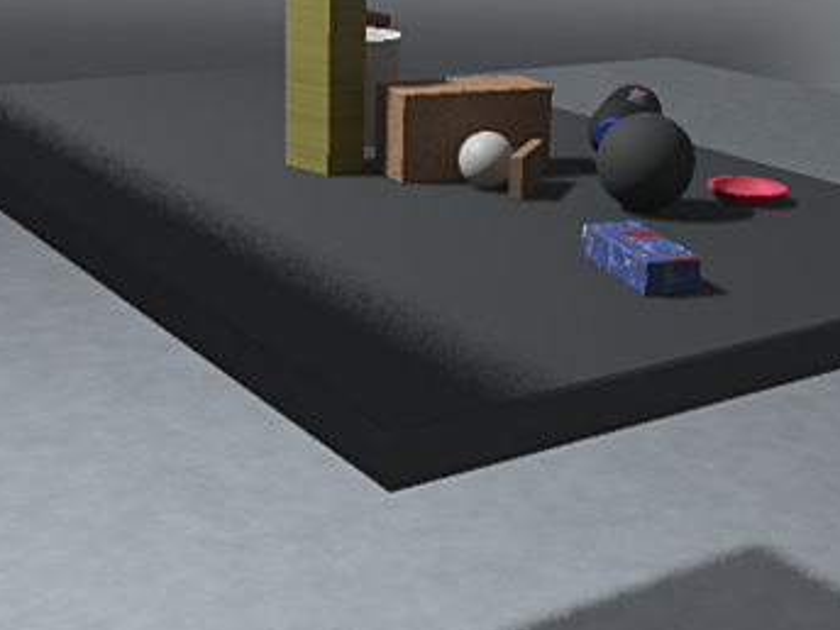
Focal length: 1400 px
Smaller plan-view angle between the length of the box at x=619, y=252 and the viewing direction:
20°
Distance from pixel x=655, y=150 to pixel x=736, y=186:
12 centimetres
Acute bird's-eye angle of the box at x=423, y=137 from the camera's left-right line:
24°
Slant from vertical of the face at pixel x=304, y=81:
0°
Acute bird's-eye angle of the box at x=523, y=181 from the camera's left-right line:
72°
